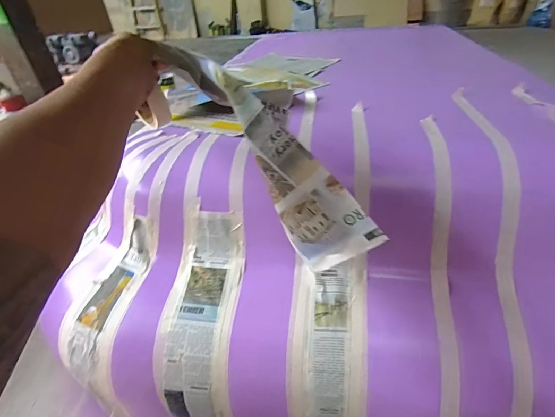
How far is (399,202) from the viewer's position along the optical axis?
570mm

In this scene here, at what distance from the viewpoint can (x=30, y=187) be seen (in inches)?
9.57

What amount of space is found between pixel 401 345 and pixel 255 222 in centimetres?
39.5

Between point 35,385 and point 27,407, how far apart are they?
4.8cm

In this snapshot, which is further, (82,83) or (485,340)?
(485,340)

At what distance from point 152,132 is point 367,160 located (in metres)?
0.452

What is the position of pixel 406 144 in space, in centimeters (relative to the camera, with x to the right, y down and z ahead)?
(24.5, -12.1, 60.2)

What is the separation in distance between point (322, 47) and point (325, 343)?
1.244 m

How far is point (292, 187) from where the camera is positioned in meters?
0.422

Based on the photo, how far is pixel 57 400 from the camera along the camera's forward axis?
0.836 metres

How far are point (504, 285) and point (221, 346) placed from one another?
45.2 centimetres

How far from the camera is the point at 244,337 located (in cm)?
75.1

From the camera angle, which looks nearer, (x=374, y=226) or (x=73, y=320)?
(x=374, y=226)

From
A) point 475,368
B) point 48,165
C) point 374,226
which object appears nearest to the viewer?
point 48,165

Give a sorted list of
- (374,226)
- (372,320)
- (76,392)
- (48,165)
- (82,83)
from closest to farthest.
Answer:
(48,165) < (82,83) < (374,226) < (372,320) < (76,392)

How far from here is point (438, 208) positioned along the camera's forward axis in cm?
51.5

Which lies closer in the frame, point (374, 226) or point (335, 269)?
point (374, 226)

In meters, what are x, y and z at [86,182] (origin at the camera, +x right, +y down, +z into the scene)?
(-0.166, -0.023, 0.289)

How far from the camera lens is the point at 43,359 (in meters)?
0.849

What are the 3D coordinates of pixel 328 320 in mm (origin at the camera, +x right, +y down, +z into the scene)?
(82, 177, 511)

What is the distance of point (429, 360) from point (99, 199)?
1.706 feet

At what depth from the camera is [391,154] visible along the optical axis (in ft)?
1.971

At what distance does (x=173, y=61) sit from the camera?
473mm
